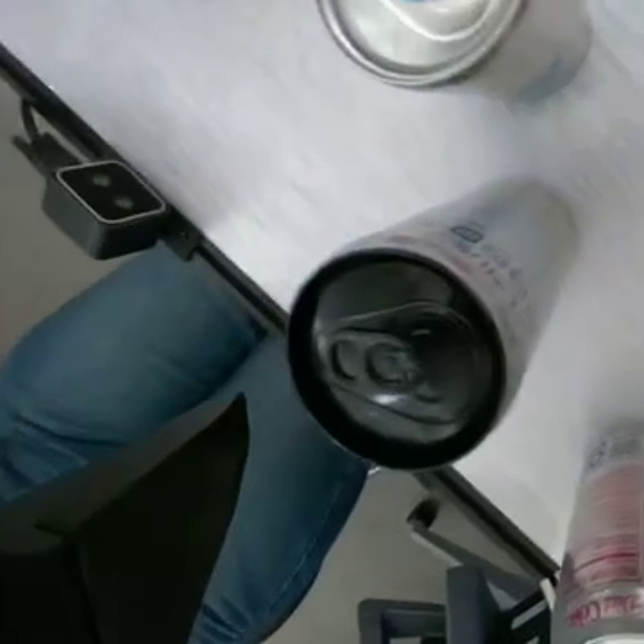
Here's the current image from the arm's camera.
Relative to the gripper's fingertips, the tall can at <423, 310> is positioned 6 mm left, 13 mm up and 24 mm forward.
